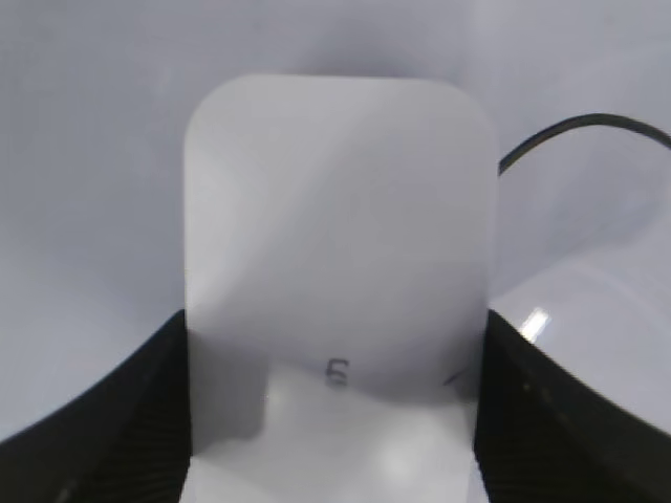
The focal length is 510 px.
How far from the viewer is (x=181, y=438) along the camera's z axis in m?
0.098

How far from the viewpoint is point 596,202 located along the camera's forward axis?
15.0 cm

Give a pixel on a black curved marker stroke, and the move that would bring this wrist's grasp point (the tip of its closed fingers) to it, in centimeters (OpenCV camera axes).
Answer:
(589, 119), offset (7.0, -5.6, 2.1)

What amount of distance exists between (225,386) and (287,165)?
0.158 ft

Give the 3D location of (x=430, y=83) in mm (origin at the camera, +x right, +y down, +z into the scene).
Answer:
(18, -29, 101)

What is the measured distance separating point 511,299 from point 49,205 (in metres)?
0.130

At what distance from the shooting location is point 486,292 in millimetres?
106

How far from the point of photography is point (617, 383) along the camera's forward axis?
0.168 metres

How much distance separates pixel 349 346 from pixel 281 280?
2.0 cm

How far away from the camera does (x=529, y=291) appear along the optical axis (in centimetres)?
15.5

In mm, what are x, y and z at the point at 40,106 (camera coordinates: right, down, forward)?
(-72, -31, 126)

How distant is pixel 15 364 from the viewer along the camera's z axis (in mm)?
142

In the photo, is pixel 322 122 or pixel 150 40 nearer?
pixel 322 122

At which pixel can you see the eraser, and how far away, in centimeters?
(336, 230), 10.3 centimeters

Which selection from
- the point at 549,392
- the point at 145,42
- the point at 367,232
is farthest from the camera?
the point at 145,42

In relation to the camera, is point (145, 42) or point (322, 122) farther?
point (145, 42)

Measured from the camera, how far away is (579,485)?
67 mm

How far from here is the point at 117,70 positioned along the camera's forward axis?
12.6 cm

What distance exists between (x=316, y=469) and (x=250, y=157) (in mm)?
69
